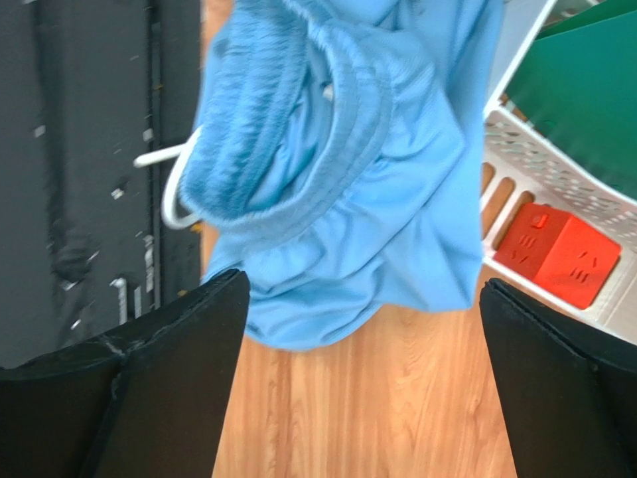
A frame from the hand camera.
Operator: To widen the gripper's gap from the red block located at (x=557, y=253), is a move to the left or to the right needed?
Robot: left
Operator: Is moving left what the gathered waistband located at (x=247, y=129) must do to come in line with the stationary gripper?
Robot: no
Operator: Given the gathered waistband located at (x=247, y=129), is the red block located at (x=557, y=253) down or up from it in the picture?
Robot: down
